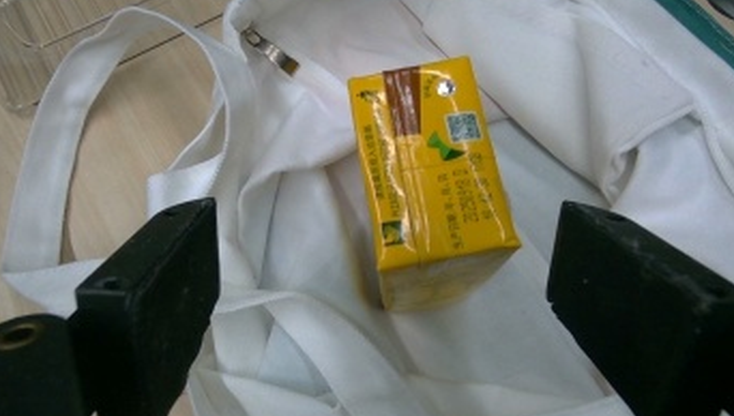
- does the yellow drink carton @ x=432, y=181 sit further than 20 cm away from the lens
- No.
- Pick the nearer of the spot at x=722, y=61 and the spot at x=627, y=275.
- The spot at x=627, y=275.
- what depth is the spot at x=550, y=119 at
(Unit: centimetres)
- 24.1 cm.
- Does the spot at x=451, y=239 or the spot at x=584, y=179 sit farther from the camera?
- The spot at x=584, y=179.
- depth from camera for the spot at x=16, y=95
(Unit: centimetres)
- 25.6 cm.
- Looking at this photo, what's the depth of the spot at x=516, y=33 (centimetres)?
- 24.1 cm.
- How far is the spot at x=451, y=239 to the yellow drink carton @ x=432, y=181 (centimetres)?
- 1.8 cm.
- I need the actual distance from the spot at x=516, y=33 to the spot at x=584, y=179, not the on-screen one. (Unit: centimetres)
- 8.6 cm.
